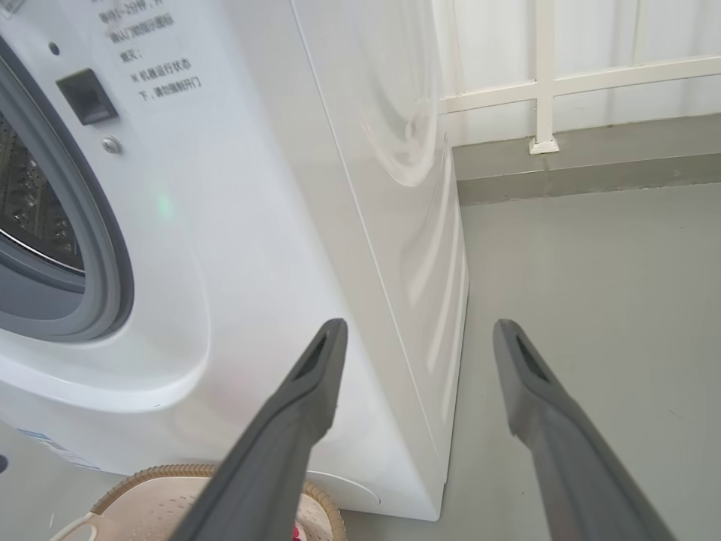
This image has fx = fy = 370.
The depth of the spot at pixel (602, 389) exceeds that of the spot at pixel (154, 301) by 17.7 centimeters.
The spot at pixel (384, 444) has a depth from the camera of 30.3 centimeters.
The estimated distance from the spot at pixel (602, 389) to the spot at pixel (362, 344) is 43.1 centimeters.
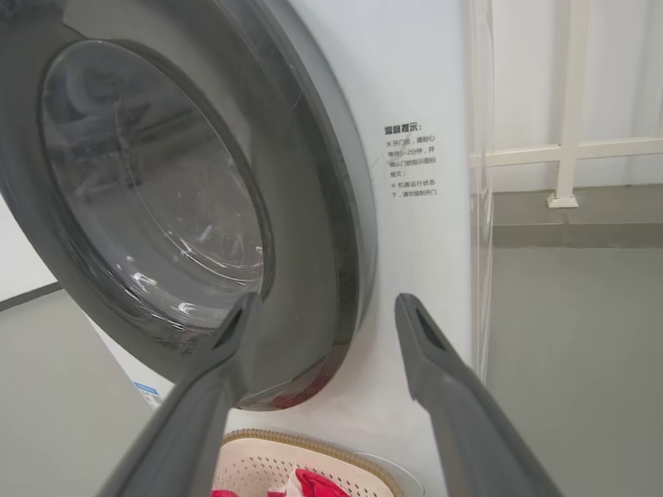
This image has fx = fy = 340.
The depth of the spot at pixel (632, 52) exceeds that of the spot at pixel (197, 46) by 63.3 centimeters.
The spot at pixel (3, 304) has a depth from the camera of 123.3 centimeters.
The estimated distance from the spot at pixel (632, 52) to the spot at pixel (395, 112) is 101.9 centimeters.
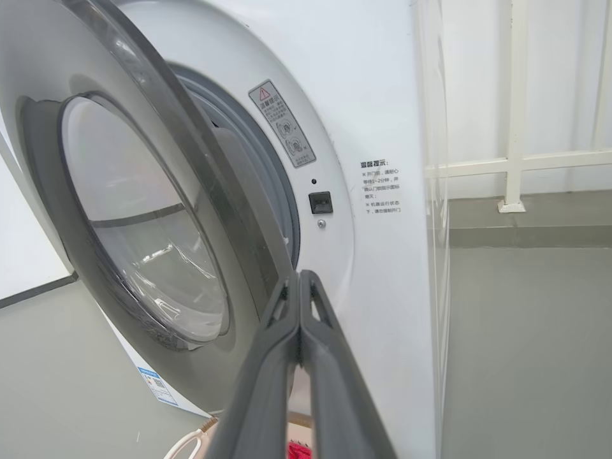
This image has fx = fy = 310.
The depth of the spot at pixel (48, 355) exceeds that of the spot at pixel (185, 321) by 56.5 centimeters.
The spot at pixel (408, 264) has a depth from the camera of 30.6 centimeters.
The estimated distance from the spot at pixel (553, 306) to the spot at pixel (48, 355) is 155.6 centimeters.
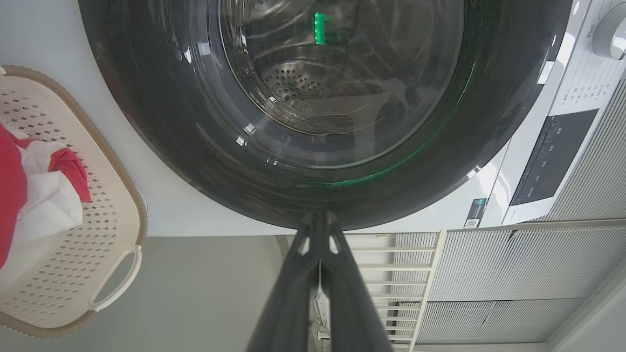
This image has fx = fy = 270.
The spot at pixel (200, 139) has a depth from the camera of 36.4 centimeters.
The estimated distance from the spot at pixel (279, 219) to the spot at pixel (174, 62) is 25.5 centimeters.
